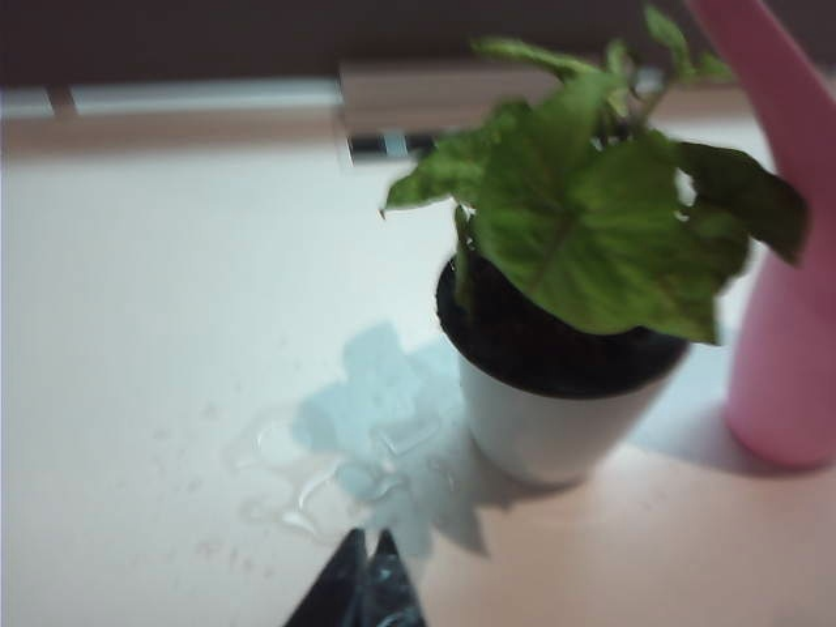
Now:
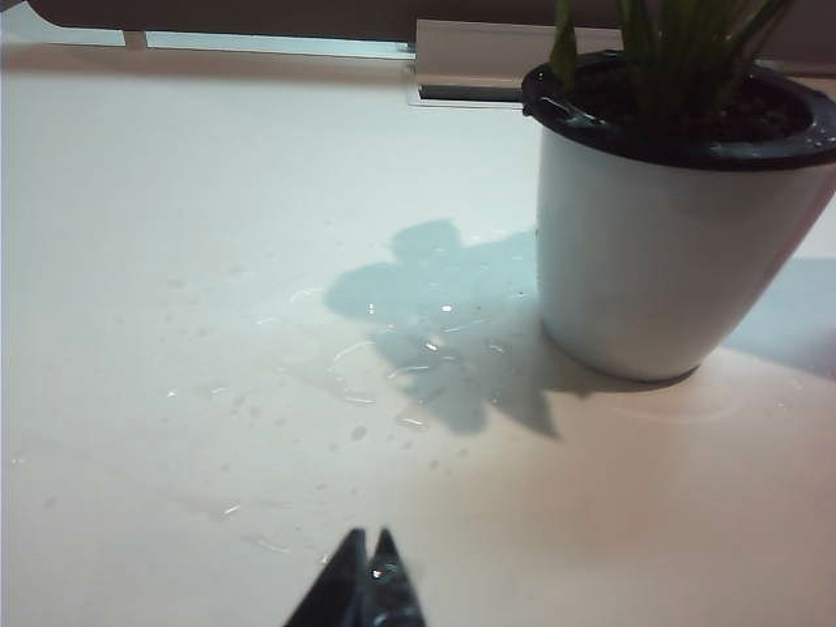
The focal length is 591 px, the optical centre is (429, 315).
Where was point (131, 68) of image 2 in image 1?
[65, 145]
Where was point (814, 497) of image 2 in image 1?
[675, 584]
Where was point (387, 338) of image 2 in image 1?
[347, 469]
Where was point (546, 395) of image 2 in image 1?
[478, 511]
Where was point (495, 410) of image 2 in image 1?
[438, 533]
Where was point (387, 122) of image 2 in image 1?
[325, 197]
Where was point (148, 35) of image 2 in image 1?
[74, 95]
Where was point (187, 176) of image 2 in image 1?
[146, 294]
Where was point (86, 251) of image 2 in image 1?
[71, 401]
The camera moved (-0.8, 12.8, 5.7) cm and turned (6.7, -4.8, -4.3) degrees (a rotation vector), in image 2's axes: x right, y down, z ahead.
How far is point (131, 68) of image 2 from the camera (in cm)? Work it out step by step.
In image 1: (65, 145)
Lens distortion: small
Without the rotation = (65, 145) rotated by (-6.7, 4.8, 4.3) degrees = (149, 201)
Shift in y = 201 - 68 = 133 px
Pixels from centre = 201 - 315 = -114 px
Depth = (focal length · move down - pixels from centre · move ahead) / shift = (591 · 12.8 - (-114) · 5.7) / 133 = (7564.8 - (-649.8)) / 133 = 8214.6 / 133 = 61.8 cm
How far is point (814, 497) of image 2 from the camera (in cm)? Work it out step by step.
In image 1: (675, 584)
Lens distortion: small
Without the rotation = (675, 584) rotated by (-6.7, 4.8, 4.3) degrees = (728, 708)
Shift in y = 708 - 497 = 211 px
Pixels from centre = 708 - 315 = 393 px
Depth = (focal length · move down - pixels from centre · move ahead) / shift = (591 · 12.8 - 393 · 5.7) / 211 = (7564.8 - 2240.1) / 211 = 5324.7 / 211 = 25.2 cm
